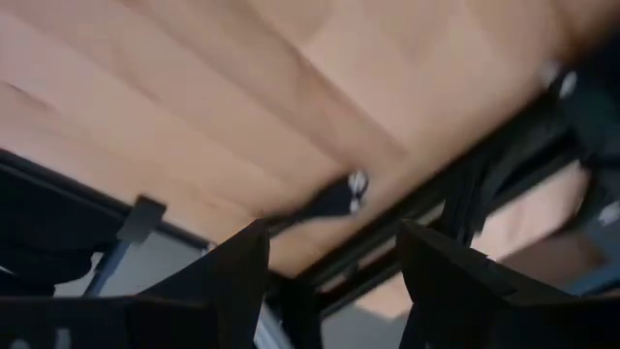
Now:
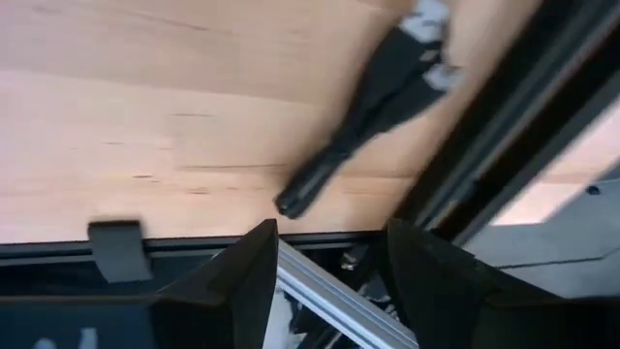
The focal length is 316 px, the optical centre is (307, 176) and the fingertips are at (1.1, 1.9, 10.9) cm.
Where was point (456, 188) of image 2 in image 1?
[346, 266]
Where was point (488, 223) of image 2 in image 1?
[354, 301]
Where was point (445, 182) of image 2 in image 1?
[341, 259]
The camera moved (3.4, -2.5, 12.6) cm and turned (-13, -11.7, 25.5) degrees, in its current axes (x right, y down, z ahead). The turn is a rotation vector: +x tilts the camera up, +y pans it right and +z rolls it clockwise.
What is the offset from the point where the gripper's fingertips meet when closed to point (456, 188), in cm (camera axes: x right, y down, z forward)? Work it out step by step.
Same point in image 1: (346, 266)
Lens distortion: small
With the camera's turn undone = (346, 266) rotated by (13, 11.7, -25.5) degrees = (431, 157)
Shift in y = 157 - 188 = -31 px
Pixels from centre = 157 - 176 = -19 px
Depth = (focal length * move down - pixels from centre * move ahead) / shift = (316 * (-2.5) - (-19) * 12.6) / (-31) = (-790 - (-239.4)) / (-31) = -550.6 / (-31) = 17.8 cm
Right of the camera = (x - centre x) * depth / focal length = (456 - 307) * 17.8 / 316 = 8.4 cm
Down from the camera = (y - centre y) * depth / focal length = (188 - 176) * 17.8 / 316 = 0.7 cm
From the fingertips = (right, down, depth) - fingertips = (8.4, 0.7, 17.8) - (1.1, 1.9, 10.9) = (7.3, -1.2, 6.9) cm
Between the fingers? no
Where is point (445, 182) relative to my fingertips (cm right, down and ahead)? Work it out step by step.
Same point in image 1: (341, 259)
Lens distortion: small
With the camera's turn undone = (341, 259) rotated by (13, 11.7, -25.5) degrees = (423, 152)
Shift in y = 152 - 182 = -30 px
Pixels from centre = 152 - 176 = -24 px
Depth = (focal length * move down - pixels from centre * move ahead) / shift = (316 * (-2.5) - (-24) * 12.6) / (-30) = (-790 - (-302.4)) / (-30) = -487.6 / (-30) = 16.3 cm
Right of the camera = (x - centre x) * depth / focal length = (445 - 307) * 16.3 / 316 = 7.1 cm
Down from the camera = (y - centre y) * depth / focal length = (182 - 176) * 16.3 / 316 = 0.3 cm
From the fingertips = (right, down, depth) - fingertips = (7.1, 0.3, 16.3) - (1.1, 1.9, 10.9) = (6.0, -1.6, 5.4) cm
Between the fingers? no
